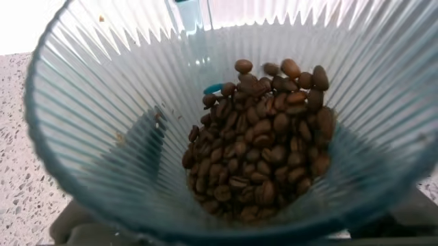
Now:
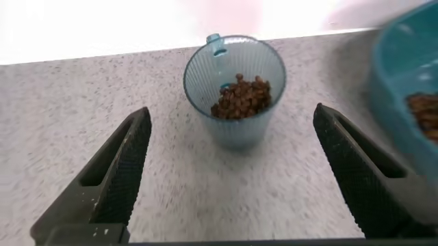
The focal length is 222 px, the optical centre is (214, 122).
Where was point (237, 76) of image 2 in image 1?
[239, 66]
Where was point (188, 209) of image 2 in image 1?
out of view
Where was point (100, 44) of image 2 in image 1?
[14, 35]
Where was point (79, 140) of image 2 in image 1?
out of view
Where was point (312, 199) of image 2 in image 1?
out of view
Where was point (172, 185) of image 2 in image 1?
out of view
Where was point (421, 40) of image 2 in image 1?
out of view
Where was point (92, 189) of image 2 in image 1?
on the gripper
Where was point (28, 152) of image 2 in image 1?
out of view
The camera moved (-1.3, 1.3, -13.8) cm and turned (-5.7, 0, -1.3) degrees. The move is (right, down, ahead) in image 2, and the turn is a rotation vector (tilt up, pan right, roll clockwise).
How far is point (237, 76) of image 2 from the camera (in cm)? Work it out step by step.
Same point in image 1: (239, 66)
Lens distortion: small
Corrected for the turn = (239, 66) rotated by (5.7, 0, 1.3) degrees = (241, 42)
Parallax in y = 42 - 76 = -34 px
Pixels from centre = 42 - 122 = -80 px
Depth = (focal length * move down - pixels from centre * move ahead) / parallax = (222 * 1.3 - (-80) * (-13.8)) / (-34) = (288.6 - 1104) / (-34) = -815.4 / (-34) = 24.0 cm
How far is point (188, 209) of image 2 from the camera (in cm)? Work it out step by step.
Same point in image 1: out of view, so can't triangulate
Estimated depth ≈ 24.8 cm
